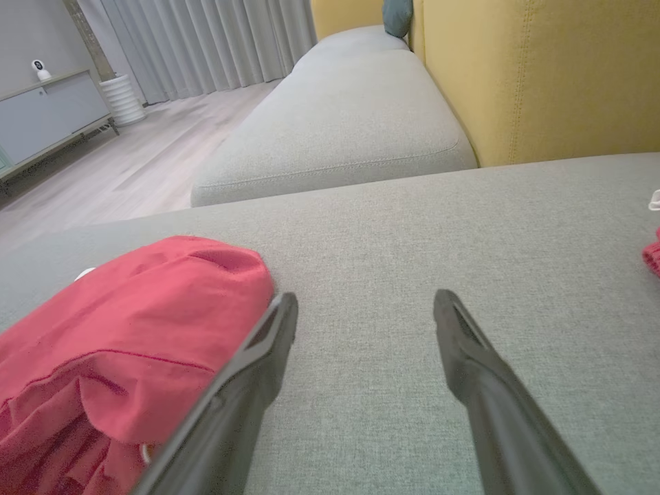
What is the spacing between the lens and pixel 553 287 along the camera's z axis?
22.8 centimetres

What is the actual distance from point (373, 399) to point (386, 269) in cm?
11.3

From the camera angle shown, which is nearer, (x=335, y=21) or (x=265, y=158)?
(x=265, y=158)

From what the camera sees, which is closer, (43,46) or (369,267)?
(369,267)

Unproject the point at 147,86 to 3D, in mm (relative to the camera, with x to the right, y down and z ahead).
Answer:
(-1930, -1706, 3861)

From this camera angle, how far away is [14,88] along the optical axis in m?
2.557

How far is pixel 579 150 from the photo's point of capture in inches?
19.00

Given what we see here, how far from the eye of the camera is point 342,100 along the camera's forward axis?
2.777 ft

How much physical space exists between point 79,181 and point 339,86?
1911 millimetres

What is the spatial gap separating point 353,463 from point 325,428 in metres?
0.026

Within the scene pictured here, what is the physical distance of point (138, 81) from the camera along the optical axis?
3841 millimetres

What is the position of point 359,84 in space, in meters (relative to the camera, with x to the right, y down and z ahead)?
(0.082, -0.447, 0.962)

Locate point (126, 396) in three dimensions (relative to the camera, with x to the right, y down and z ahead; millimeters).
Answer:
(-96, 71, 161)

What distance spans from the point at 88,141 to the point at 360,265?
11.563 feet

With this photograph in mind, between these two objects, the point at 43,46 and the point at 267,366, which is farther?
the point at 43,46

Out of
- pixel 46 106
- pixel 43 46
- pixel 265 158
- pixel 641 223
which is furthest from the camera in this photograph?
pixel 43 46

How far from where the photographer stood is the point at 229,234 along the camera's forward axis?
15.56 inches

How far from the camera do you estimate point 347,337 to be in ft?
0.767

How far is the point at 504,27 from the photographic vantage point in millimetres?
465

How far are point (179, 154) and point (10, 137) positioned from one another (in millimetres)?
1009

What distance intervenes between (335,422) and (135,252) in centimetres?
20.7

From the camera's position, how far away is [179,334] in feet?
0.630

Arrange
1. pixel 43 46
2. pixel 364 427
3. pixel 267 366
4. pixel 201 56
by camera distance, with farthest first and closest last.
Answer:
pixel 201 56 → pixel 43 46 → pixel 364 427 → pixel 267 366
